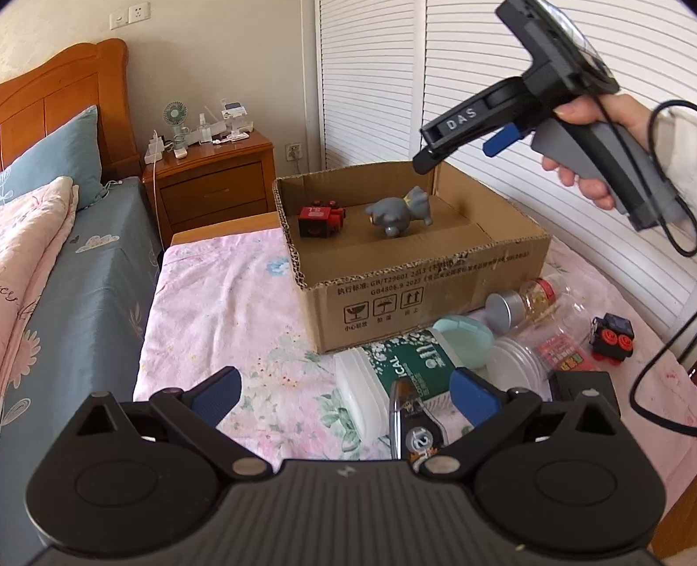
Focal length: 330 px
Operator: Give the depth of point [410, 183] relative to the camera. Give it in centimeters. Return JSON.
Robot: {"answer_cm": 47.7}
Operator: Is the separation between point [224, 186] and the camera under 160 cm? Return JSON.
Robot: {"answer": true}
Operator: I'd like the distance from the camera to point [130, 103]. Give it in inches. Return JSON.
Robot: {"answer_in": 38.4}
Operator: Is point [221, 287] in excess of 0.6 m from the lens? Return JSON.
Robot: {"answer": false}
